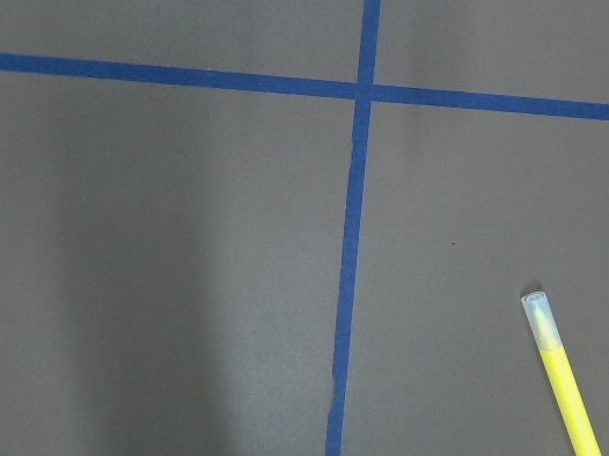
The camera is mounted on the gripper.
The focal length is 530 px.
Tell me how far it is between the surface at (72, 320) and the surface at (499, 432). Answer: 28.8 cm.
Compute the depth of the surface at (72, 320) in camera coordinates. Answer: 33.9 cm.
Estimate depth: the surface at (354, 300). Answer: 34.3 cm.
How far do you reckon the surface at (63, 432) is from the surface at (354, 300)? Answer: 20.5 cm.
